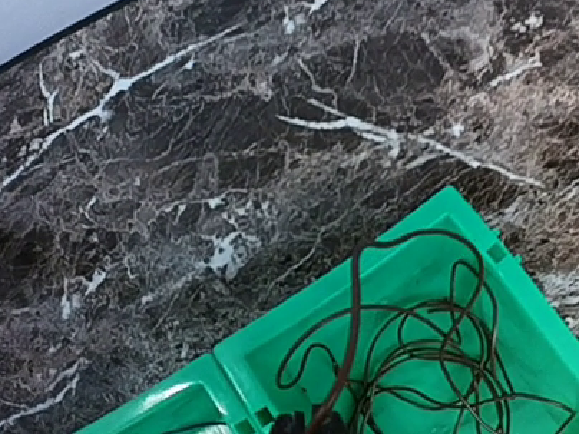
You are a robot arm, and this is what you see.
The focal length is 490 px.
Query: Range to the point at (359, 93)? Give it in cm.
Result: roughly 30.7 cm
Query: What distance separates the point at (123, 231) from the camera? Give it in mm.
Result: roughly 311 mm
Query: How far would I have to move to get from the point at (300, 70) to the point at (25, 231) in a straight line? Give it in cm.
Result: roughly 23.1 cm
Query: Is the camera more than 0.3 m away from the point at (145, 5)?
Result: yes
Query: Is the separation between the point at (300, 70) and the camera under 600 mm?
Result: yes
